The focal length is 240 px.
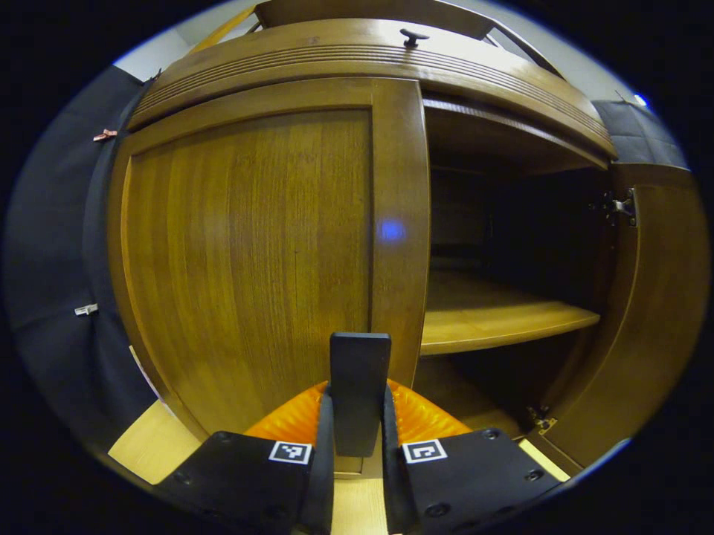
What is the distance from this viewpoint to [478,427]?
292 millimetres

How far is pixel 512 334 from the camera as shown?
0.177 metres

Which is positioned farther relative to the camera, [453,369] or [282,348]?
[453,369]

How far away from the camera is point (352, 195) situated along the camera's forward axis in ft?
0.429

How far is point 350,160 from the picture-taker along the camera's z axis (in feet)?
0.413

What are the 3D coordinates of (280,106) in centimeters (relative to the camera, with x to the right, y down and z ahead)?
(-4.8, -11.7, 11.3)

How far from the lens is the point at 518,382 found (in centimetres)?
31.5

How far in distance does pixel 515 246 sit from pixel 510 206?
0.090 meters

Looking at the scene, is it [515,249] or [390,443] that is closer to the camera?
[390,443]

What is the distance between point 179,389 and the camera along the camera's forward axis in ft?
0.539

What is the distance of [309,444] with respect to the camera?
6.2 centimetres

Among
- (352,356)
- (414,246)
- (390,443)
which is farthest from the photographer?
(414,246)

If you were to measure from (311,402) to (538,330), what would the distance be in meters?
0.215

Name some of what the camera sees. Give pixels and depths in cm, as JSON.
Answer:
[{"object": "cabinet", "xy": [511, 224], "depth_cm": 38.3}]

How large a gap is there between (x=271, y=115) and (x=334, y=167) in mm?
61

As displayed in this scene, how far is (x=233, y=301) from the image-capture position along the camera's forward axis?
14.3 cm

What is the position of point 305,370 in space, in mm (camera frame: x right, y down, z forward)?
(-37, 85, 155)

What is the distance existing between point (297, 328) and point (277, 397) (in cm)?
8.2
